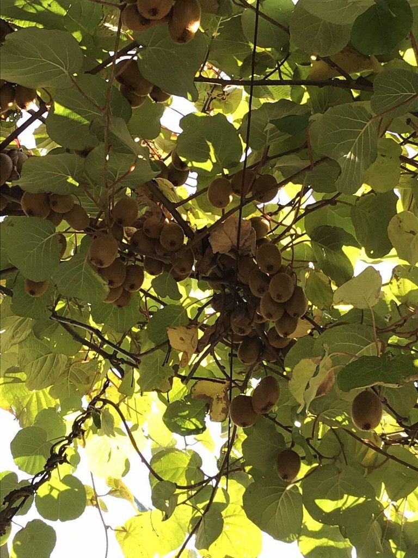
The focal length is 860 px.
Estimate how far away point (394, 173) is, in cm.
148.0
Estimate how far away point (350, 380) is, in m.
1.25
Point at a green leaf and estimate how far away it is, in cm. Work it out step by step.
Pixel: (347, 142)
Opposite edges: (339, 105), (356, 190)
Size in pixels = √((356 - 339)² + (190 - 105)²) = 87 px
Physical size ≈ 13.4 cm
Distance from the camera = focal length × physical size / size in pixels = 860 × 13.4 / 87 = 132.5 cm
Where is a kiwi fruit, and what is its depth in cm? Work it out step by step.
Pixel: (366, 410)
Opposite edges: (366, 429), (367, 389)
Size in pixels = √((367 - 366)² + (429 - 389)²) = 40 px
Physical size ≈ 6.3 cm
Distance from the camera = focal length × physical size / size in pixels = 860 × 6.3 / 40 = 135.4 cm
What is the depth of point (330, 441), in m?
1.64
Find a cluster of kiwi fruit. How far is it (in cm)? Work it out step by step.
Pixel: (243, 187)
Opposite edges: (207, 192), (277, 183)
Size in pixels = √((277 - 207)² + (192 - 183)²) = 71 px
Physical size ≈ 11.7 cm
Distance from the camera = focal length × physical size / size in pixels = 860 × 11.7 / 71 = 141.7 cm
